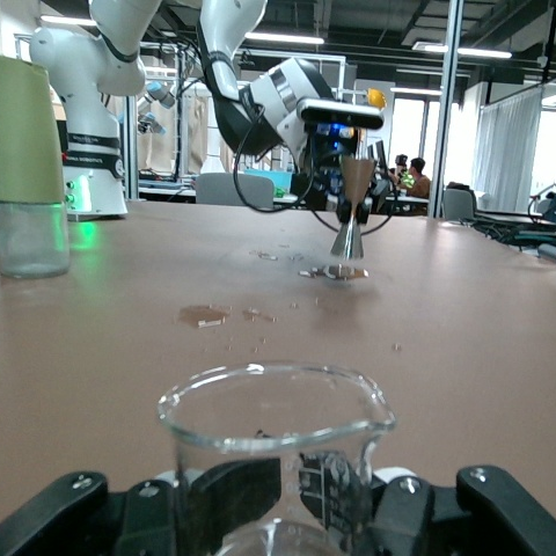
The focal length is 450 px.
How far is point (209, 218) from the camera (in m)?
1.232
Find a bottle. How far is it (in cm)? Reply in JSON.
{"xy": [31, 232], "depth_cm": 49.4}
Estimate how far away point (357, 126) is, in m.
0.557
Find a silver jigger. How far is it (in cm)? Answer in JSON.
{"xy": [358, 170], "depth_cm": 54.3}
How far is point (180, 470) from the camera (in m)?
0.143
